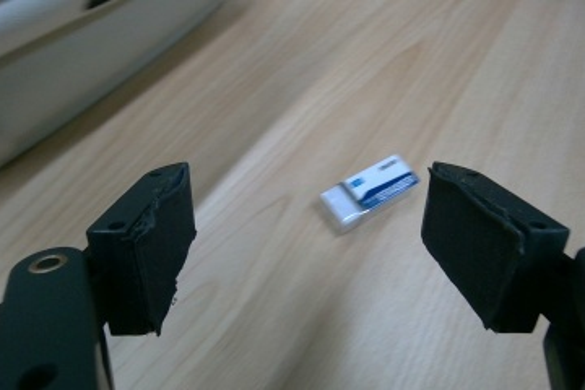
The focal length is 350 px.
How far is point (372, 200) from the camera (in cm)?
14.7
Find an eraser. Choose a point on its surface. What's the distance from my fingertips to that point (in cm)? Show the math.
Where the fingertips would meet: pixel (301, 179), depth ~ 10.8 cm
Eraser: pixel (385, 181), depth ~ 15.2 cm
Forward = object depth - fingertip depth = 15.2 - 10.8 = 4.4 cm
Right of the fingertips ~ 3.8 cm
Down from the fingertips ~ -0.1 cm
Distance = sqrt(forward**2 + right**2 + down**2) = sqrt(4.4**2 + 3.8**2 + (-0.1)**2) = 5.8 cm
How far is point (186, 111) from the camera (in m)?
0.177
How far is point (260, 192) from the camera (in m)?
0.157
